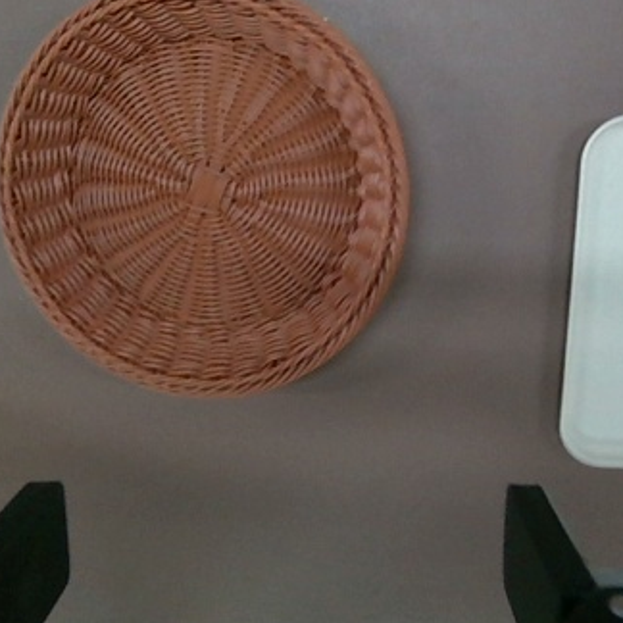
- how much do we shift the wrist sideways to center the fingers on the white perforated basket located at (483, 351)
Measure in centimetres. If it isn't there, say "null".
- null
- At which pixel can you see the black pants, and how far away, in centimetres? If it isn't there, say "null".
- null
